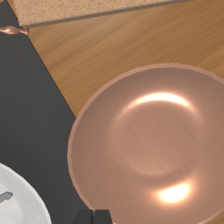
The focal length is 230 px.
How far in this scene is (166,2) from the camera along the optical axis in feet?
0.529

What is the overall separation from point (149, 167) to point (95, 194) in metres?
0.055

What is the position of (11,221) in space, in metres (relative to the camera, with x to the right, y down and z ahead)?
(-0.100, 0.109, 0.234)

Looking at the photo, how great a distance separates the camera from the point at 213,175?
0.207m

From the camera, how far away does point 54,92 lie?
0.652ft

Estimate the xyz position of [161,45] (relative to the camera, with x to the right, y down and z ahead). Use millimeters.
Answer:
(41, -54, 189)

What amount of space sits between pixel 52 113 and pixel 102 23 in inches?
3.37

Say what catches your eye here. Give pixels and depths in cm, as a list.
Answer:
- bowl [162, 148]: 21.0 cm

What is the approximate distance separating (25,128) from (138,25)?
0.425 ft

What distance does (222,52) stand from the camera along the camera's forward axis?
0.625 ft

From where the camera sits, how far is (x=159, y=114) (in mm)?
200

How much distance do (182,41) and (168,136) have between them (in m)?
0.081

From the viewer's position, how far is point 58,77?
0.646ft

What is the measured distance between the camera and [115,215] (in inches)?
8.05

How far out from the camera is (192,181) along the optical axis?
215 millimetres
